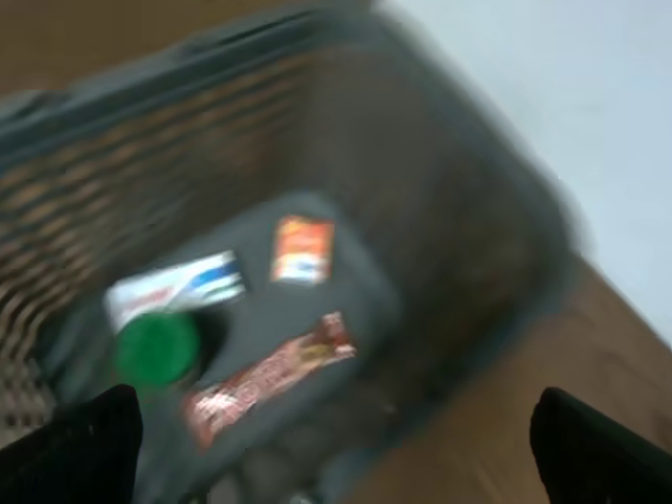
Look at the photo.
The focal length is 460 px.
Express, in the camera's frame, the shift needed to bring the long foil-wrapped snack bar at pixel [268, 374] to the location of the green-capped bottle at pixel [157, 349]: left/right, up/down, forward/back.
Left 8.2 centimeters, up 4.4 centimeters and back 8.5 centimeters.
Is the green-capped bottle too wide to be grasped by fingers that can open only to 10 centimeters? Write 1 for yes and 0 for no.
0
